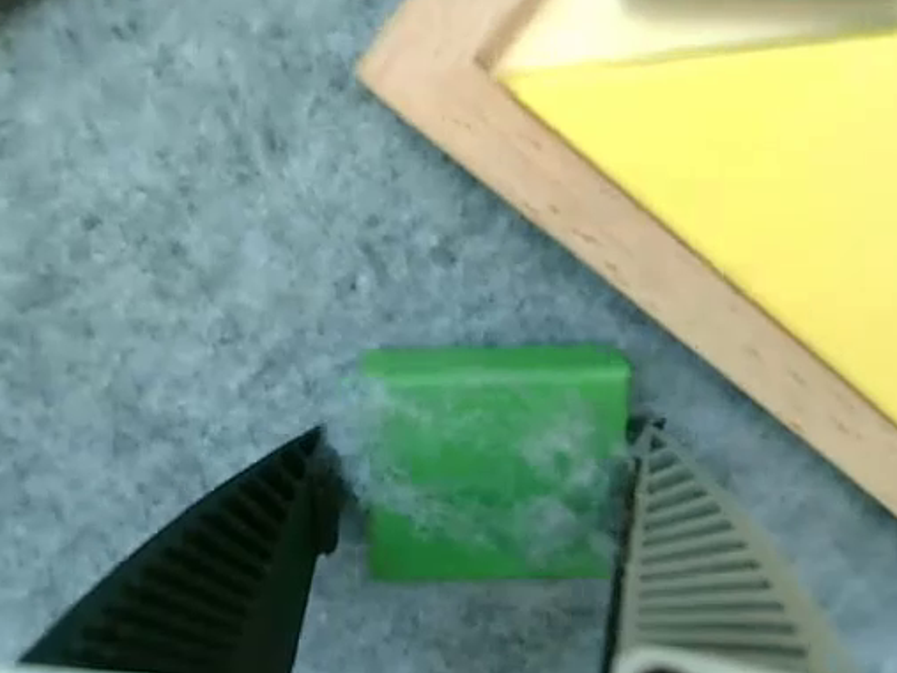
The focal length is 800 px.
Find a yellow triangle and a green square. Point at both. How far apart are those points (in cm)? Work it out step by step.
Yellow triangle: pixel (795, 162), depth ≈ 9.1 cm
Green square: pixel (496, 443), depth ≈ 10.6 cm
Offset in the image plane ≈ 4.7 cm
Depth offset = 10.6 − 9.1 = 1.5 cm
Total distance = √(offset in the image plane² + depth offset²) = √(4.7² + 1.5²) = 4.9 cm
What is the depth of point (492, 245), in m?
0.105
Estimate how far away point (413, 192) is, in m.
0.102
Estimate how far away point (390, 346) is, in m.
0.111
